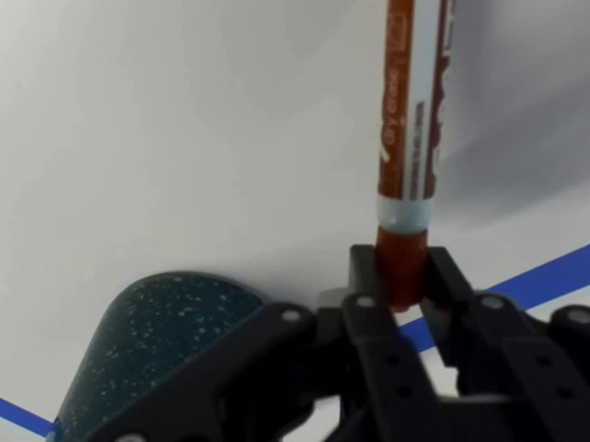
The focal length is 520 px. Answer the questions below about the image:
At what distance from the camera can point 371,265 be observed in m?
0.152

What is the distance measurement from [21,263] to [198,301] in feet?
0.290

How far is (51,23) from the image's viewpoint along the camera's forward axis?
16.9cm

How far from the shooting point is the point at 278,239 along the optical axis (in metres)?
0.225

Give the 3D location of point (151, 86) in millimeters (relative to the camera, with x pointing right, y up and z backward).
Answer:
(-50, 47, -181)

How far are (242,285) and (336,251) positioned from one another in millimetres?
50

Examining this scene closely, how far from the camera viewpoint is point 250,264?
0.236 m

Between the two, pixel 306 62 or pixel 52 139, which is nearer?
pixel 306 62

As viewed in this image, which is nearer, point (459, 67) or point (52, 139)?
point (459, 67)

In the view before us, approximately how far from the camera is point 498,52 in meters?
0.164

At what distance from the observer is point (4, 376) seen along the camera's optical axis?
0.317 m

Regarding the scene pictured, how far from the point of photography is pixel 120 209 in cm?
22.0

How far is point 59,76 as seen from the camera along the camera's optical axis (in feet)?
0.595

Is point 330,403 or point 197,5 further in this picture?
point 330,403

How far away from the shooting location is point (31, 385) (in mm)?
321

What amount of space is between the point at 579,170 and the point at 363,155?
79mm

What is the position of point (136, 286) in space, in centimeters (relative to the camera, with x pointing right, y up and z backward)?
(-7.4, -3.1, -24.5)

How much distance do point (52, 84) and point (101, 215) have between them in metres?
0.061

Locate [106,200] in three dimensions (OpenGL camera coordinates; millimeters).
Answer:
(-78, 9, -217)

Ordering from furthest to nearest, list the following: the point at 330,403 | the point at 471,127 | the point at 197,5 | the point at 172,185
the point at 330,403, the point at 172,185, the point at 471,127, the point at 197,5

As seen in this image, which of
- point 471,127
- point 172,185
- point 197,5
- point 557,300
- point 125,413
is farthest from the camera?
point 557,300

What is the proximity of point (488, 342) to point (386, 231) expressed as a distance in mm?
56
